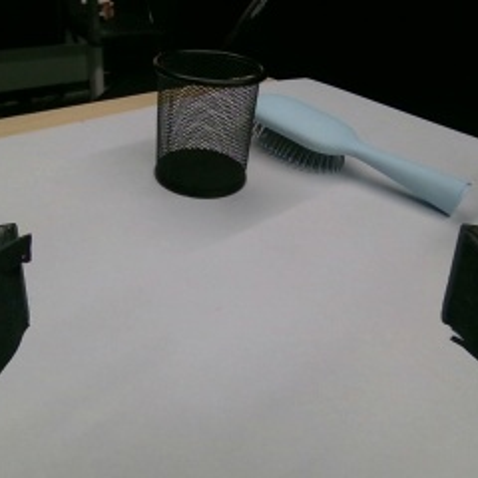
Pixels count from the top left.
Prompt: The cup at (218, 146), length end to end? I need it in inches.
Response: It comes to about 4.9 in.

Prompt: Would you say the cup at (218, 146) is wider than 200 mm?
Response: No.

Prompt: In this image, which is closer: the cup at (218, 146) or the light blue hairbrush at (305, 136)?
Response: It's the cup.

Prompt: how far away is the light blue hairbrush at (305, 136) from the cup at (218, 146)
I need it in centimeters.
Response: roughly 10.8 cm

